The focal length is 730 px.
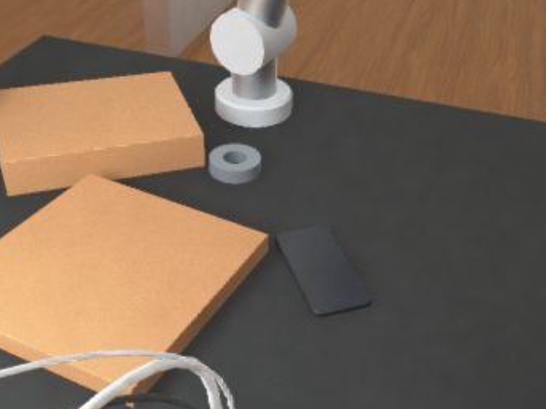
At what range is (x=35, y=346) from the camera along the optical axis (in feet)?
2.282

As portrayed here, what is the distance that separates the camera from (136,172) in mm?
971

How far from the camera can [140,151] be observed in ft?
3.136

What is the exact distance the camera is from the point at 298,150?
1.040m

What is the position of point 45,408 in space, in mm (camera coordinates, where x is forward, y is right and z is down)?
(668, -204, 184)

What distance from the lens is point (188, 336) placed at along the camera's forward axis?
2.390 ft

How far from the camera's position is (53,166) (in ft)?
3.043

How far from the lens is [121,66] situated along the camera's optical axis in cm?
123.9

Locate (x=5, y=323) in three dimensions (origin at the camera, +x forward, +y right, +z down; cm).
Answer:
(71.9, -25.6, 11.5)

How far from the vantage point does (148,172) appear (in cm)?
97.7

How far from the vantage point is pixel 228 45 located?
103.3 cm
